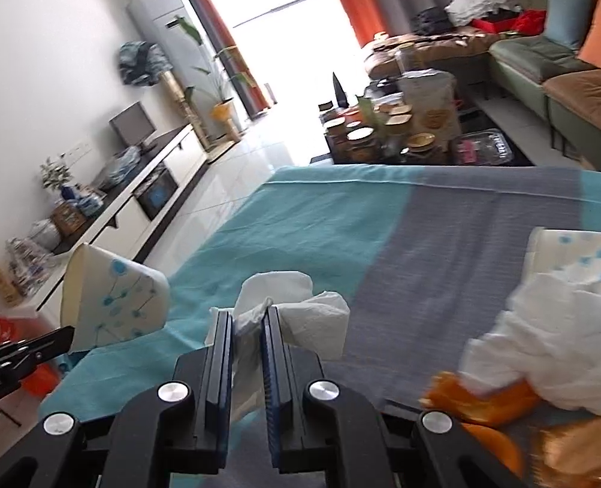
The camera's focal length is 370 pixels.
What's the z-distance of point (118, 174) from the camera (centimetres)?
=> 229.2
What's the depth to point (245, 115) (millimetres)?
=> 3592
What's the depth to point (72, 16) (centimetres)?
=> 215.7
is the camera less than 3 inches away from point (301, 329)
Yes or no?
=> No
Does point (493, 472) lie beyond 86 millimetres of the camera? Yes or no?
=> No
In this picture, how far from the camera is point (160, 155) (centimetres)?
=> 250.9
